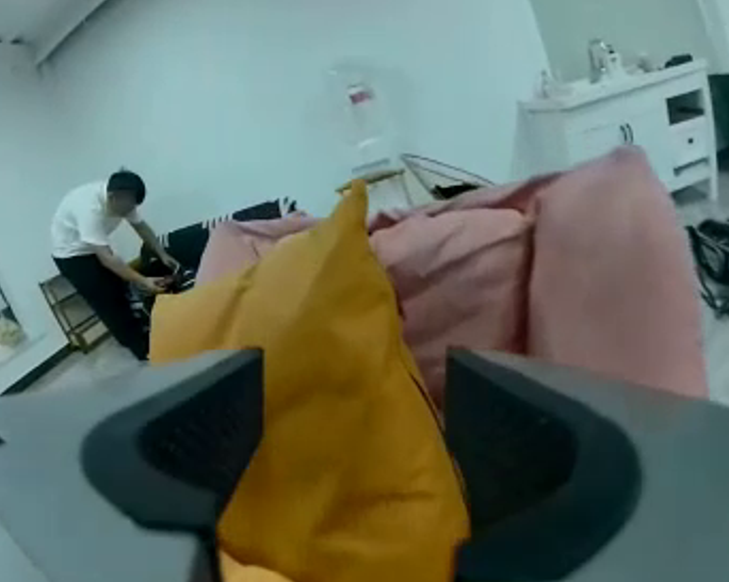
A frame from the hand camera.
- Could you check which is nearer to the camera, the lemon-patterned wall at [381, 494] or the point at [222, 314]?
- I don't see any lemon-patterned wall in this image.
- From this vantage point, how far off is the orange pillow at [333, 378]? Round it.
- 25 centimeters
